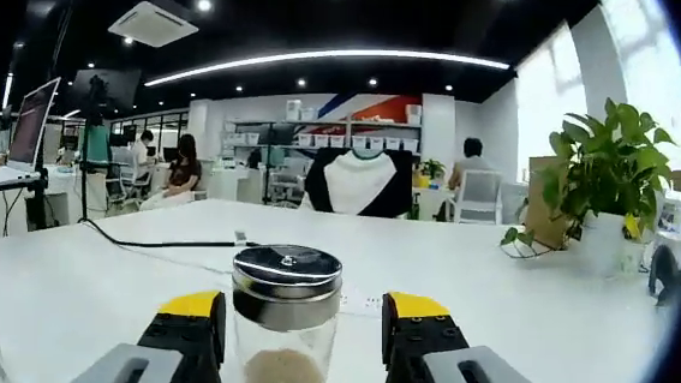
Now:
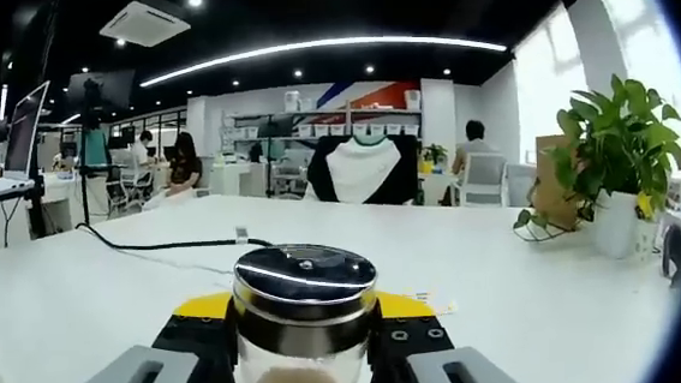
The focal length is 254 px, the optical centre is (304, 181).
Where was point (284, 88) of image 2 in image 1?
[286, 96]
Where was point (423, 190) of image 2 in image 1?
[418, 204]
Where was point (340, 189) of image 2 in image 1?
[336, 199]
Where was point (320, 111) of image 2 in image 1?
[321, 121]
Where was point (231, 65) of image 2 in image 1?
[235, 70]
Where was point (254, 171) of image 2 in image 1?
[252, 177]
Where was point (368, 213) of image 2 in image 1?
[362, 224]
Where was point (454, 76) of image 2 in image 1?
[456, 92]
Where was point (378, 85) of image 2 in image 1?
[380, 98]
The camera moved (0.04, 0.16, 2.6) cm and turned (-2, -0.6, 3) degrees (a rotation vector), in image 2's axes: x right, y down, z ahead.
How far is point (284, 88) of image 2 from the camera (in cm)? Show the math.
Same point in image 1: (286, 96)
Lens distortion: small
Corrected for the turn = (286, 96) rotated by (2, 0.6, -3) degrees = (284, 87)
Disparity in y = 87 − 88 = -1 px, too small to triangulate
Depth ≈ 522.0 cm
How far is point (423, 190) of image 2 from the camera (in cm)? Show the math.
Same point in image 1: (418, 204)
Lens distortion: too large to triangulate
Depth ≈ 239.7 cm
